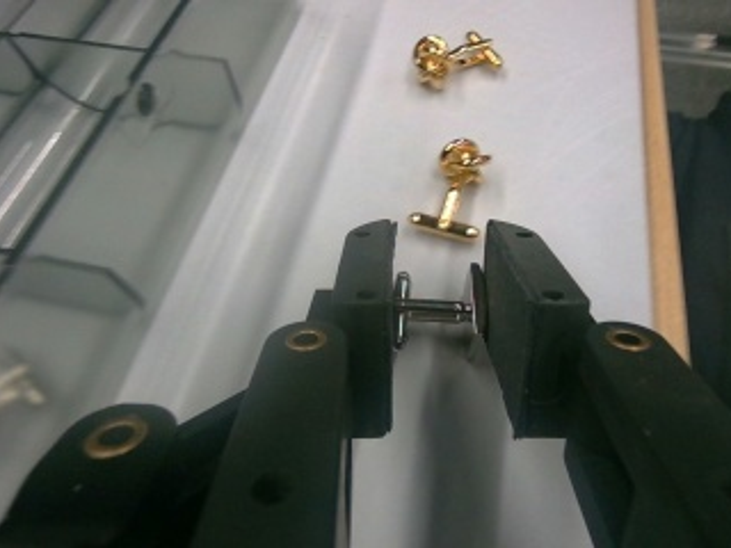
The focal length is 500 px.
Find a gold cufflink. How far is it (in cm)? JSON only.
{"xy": [437, 60], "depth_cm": 14.2}
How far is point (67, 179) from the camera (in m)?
0.134
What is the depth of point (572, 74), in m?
0.152
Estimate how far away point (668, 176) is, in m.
0.133
